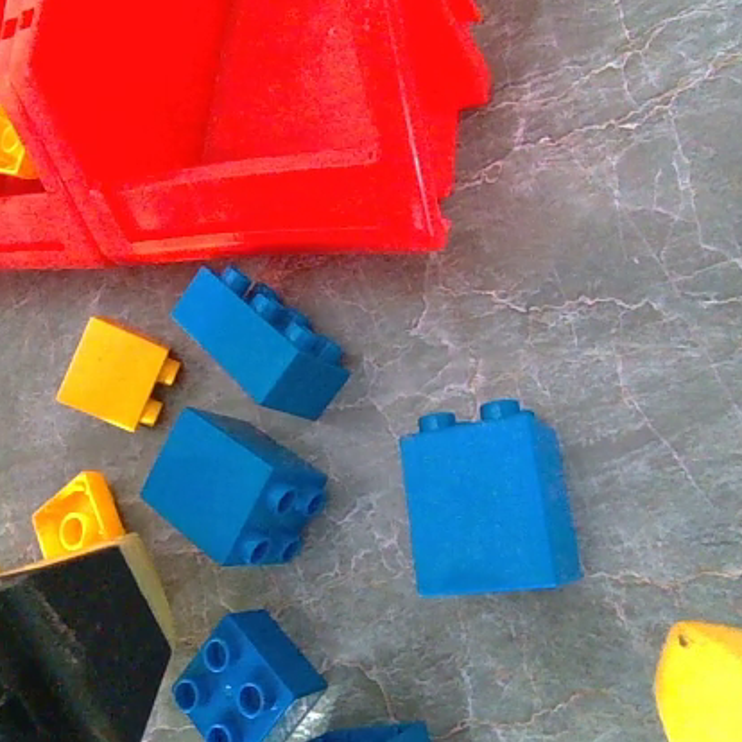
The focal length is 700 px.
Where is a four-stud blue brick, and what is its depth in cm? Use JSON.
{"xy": [246, 683], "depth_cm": 19.2}
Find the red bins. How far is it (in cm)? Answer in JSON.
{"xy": [174, 113], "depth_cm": 24.9}
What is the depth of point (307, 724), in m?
0.205
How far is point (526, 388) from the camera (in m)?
0.190
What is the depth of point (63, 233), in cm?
23.9
